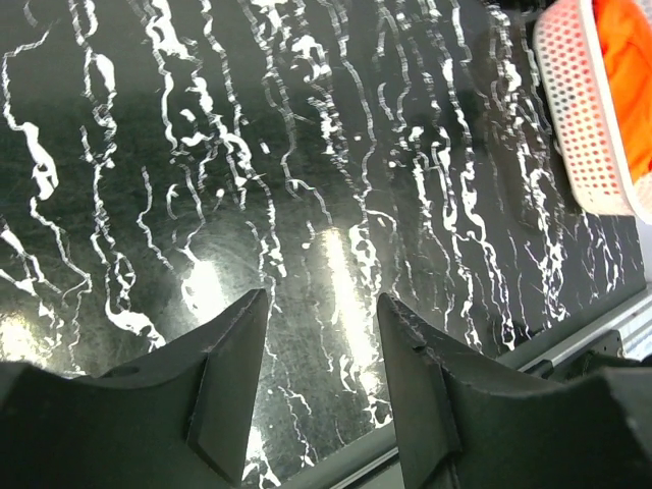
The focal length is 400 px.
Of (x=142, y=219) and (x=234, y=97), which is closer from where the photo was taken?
(x=142, y=219)

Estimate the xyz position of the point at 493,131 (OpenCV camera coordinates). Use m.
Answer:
(0.215, -0.150, 0.511)

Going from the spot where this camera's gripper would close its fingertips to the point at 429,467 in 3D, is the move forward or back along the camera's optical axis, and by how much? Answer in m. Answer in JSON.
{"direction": "back", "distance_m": 0.071}

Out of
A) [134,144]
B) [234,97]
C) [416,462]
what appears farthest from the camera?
[234,97]

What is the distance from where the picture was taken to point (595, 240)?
61.5cm

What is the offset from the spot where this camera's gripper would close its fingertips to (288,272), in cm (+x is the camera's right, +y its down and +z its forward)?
(-3.3, 0.3, 21.0)

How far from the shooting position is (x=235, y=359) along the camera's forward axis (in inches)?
3.91

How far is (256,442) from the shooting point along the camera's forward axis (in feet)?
1.103

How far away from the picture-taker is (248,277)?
13.41 inches

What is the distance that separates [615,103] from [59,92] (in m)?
0.620

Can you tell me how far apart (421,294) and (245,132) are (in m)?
0.248

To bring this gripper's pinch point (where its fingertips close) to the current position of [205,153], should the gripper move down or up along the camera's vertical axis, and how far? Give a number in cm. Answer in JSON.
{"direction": "up", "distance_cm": 9.8}

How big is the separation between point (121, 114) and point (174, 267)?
12.3 cm

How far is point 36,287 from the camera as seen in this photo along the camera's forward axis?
10.53 inches

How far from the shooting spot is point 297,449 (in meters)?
0.354

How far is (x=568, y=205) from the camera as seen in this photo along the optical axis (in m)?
0.585

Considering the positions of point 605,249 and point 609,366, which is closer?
point 609,366

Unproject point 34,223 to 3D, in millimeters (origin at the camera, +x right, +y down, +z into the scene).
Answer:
(-201, -17, 269)

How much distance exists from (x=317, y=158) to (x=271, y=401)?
0.742 ft

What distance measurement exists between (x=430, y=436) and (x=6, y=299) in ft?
0.967

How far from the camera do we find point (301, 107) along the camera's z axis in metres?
0.375

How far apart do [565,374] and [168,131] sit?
22.72 inches

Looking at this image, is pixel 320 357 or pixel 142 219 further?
pixel 320 357

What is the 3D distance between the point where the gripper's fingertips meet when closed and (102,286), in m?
0.213

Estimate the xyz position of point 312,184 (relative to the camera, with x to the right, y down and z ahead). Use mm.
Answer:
(-14, -60, 377)

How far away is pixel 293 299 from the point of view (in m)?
0.360

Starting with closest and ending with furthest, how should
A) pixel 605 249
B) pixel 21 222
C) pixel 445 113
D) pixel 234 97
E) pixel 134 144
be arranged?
pixel 21 222, pixel 134 144, pixel 234 97, pixel 445 113, pixel 605 249
